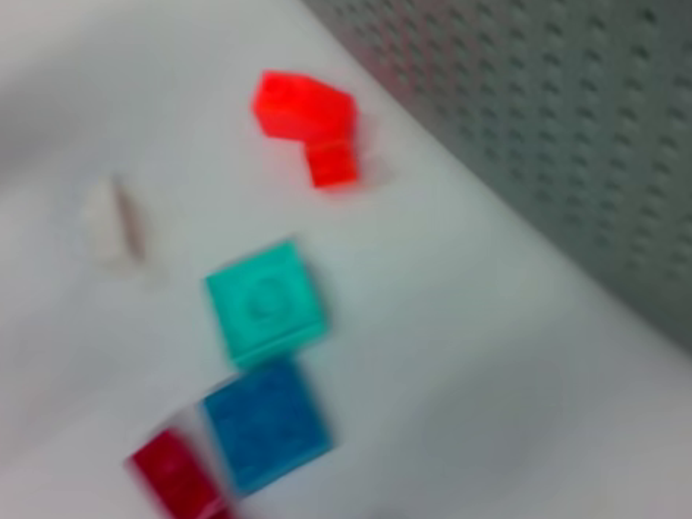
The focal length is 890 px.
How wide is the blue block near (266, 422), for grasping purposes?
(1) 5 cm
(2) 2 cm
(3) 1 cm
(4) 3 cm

(4) 3 cm

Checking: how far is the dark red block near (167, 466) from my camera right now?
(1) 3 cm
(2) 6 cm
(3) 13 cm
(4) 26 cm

(4) 26 cm

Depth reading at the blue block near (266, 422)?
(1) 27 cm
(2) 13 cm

(1) 27 cm

